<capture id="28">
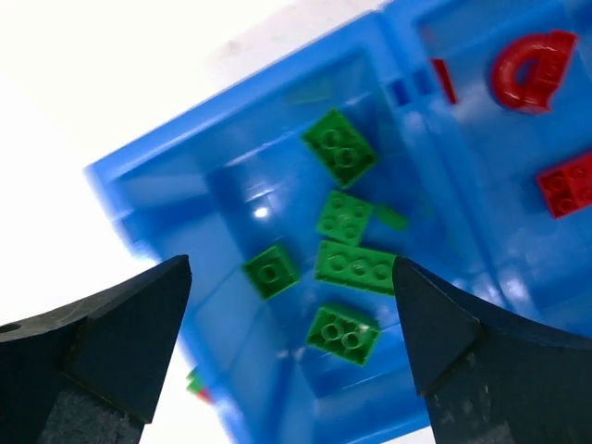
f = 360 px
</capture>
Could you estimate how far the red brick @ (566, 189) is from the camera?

roughly 24.1 centimeters

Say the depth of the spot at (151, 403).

roughly 11.3 centimeters

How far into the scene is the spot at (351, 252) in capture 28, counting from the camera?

roughly 26.6 centimeters

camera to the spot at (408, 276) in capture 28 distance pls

roughly 12.8 centimeters

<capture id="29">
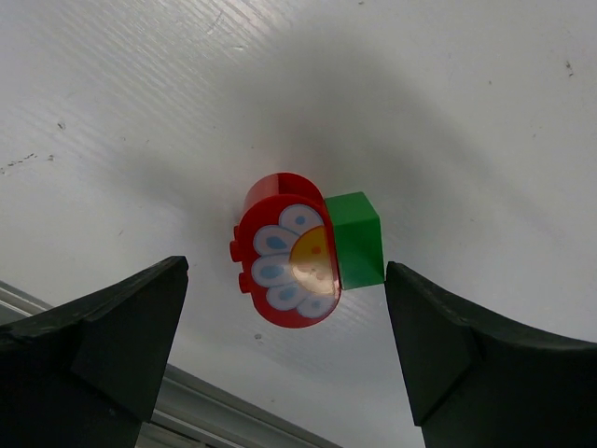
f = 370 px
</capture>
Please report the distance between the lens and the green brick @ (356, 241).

roughly 14.6 centimeters

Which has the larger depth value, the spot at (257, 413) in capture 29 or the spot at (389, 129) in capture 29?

the spot at (257, 413) in capture 29

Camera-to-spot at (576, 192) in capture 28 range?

roughly 24.0 centimeters

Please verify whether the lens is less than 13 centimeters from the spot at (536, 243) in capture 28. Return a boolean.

false

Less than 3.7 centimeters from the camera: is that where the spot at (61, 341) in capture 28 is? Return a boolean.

false

